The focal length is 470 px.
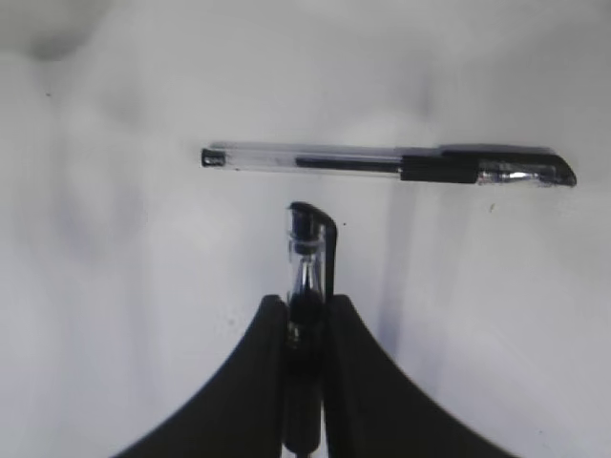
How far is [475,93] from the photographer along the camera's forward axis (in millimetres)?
187

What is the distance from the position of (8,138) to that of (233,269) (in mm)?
113

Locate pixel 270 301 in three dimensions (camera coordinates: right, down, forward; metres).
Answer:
(-0.009, 0.022, 0.112)

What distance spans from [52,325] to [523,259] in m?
0.216

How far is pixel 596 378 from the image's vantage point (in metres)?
0.209

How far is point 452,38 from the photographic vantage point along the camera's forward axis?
0.184m

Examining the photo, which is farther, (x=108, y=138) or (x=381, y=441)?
(x=108, y=138)

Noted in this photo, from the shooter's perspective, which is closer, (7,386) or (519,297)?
(519,297)

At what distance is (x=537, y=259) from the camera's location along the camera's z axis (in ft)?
0.655

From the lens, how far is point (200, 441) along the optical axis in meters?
0.062

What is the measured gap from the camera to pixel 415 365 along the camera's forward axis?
0.701ft

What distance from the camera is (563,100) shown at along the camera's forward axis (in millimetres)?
186

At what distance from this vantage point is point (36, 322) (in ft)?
0.734

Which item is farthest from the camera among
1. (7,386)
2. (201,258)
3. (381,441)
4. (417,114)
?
(7,386)

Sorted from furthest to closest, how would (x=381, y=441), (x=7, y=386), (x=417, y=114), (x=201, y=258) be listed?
(x=7, y=386) → (x=201, y=258) → (x=417, y=114) → (x=381, y=441)

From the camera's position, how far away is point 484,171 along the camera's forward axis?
18.7cm

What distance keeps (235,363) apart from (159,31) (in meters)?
0.153

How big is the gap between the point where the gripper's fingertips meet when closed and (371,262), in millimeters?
89

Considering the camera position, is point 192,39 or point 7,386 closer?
point 192,39

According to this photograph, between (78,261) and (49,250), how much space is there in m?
0.014

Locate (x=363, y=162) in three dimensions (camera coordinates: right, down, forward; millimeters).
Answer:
(23, -20, 194)

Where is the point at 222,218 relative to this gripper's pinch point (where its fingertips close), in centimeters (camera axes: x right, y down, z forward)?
(-3.6, -2.2, 8.5)

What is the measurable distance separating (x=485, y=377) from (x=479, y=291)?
4.1 cm

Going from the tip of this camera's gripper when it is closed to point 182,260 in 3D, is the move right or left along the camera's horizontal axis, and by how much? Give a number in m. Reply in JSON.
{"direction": "left", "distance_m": 0.055}

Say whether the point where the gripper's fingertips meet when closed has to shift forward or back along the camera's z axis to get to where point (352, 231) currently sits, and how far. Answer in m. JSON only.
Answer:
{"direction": "forward", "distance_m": 0.082}

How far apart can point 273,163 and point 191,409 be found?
13.7 centimetres

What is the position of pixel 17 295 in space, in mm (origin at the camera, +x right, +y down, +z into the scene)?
(-136, 40, 222)
